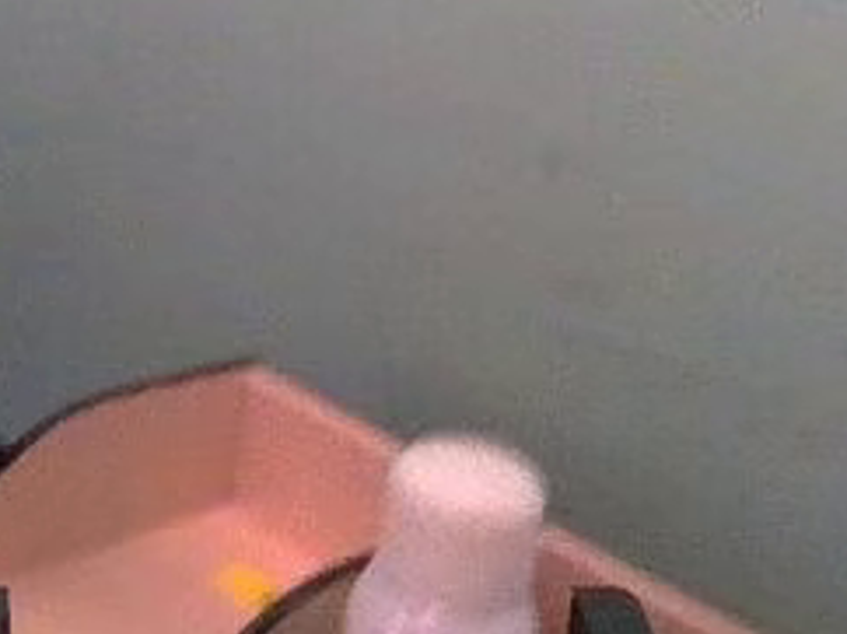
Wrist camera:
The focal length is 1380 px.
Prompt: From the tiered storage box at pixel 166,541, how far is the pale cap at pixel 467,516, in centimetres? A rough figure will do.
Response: 20

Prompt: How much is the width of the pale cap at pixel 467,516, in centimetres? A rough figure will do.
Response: 3

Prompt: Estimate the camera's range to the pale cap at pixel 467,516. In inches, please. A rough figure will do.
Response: 11

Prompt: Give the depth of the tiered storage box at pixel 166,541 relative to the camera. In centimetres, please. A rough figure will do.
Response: 47

